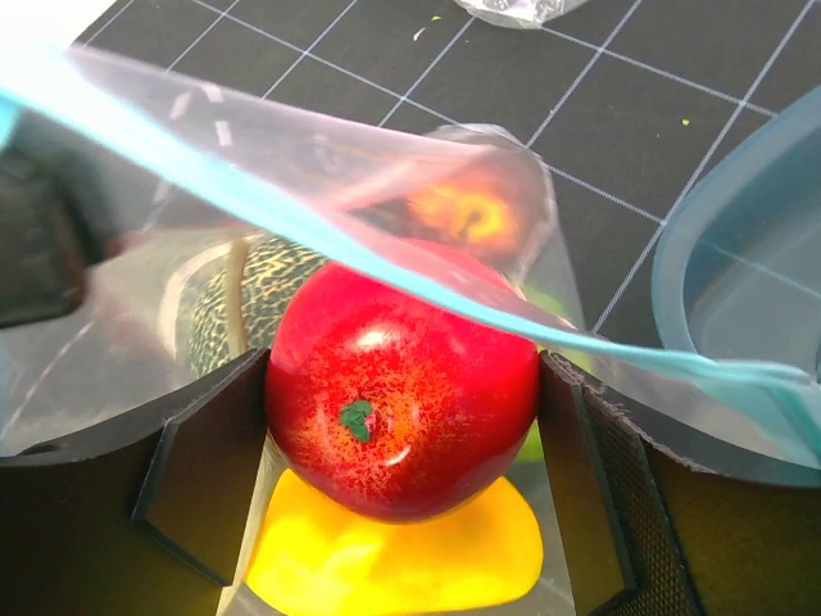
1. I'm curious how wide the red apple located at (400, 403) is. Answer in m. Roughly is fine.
roughly 0.07 m
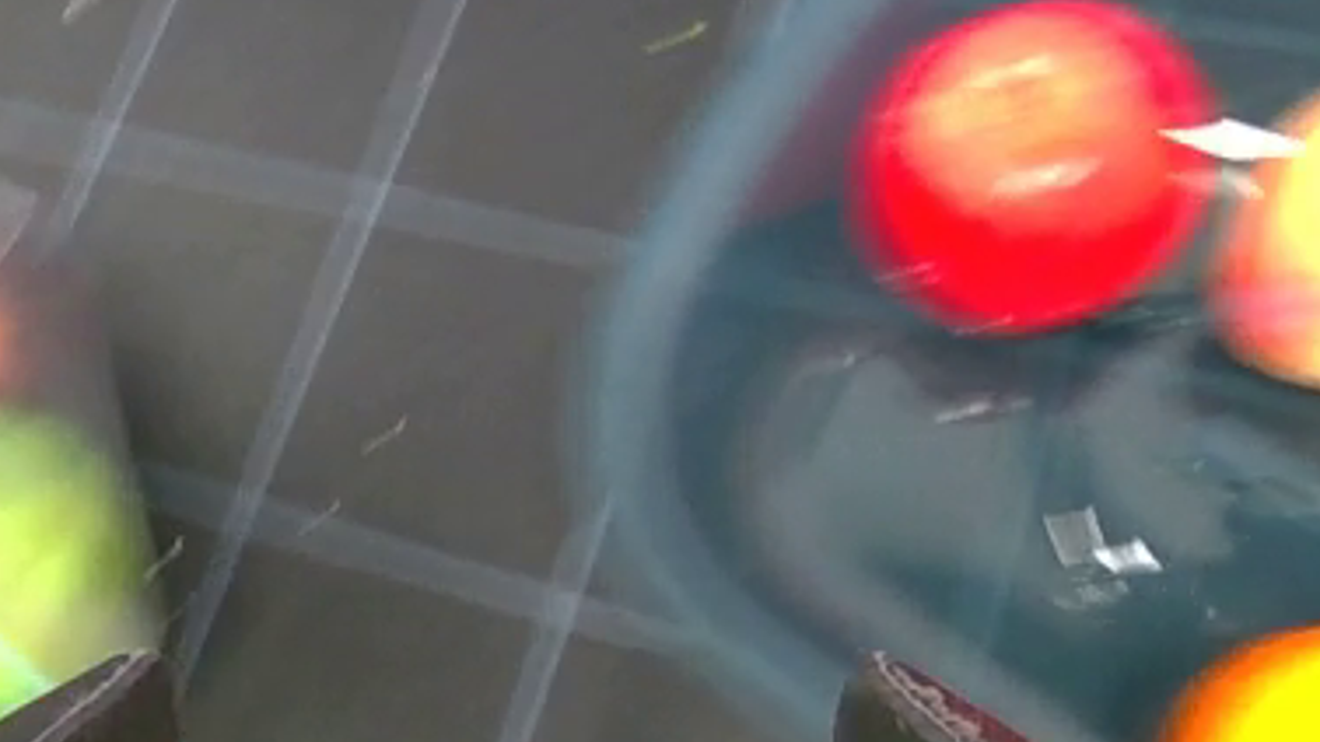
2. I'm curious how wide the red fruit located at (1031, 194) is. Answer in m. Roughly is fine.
roughly 0.08 m
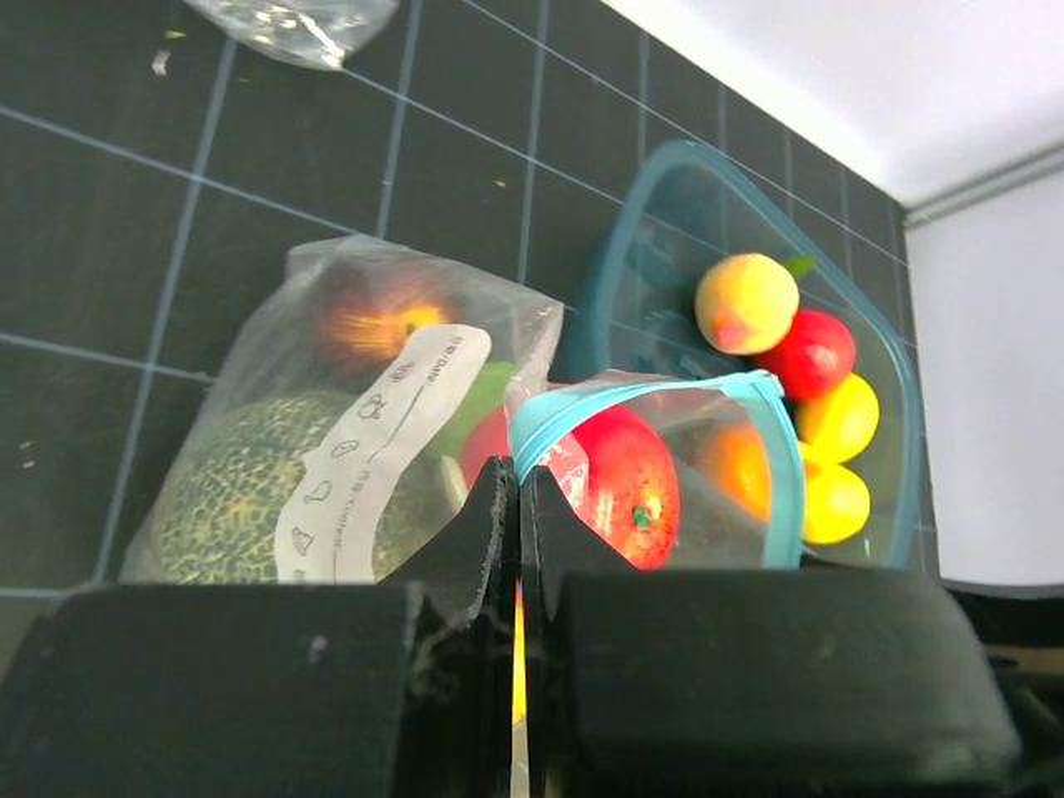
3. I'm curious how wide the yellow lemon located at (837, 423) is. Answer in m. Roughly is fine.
roughly 0.07 m
